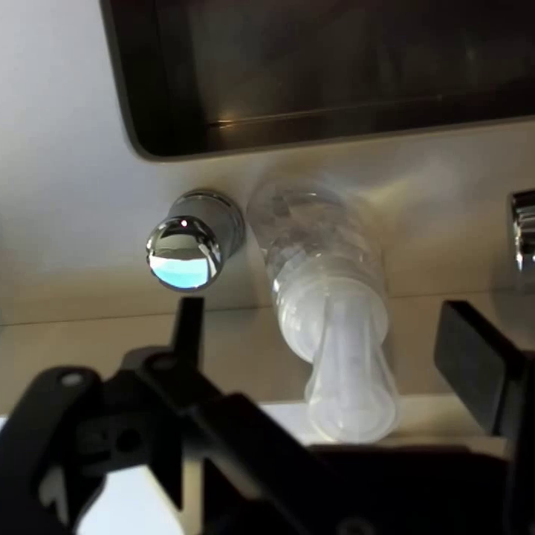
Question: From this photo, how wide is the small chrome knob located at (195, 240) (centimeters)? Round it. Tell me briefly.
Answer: Just about 4 cm.

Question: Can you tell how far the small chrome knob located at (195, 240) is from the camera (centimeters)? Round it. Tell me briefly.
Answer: 27 cm or so.

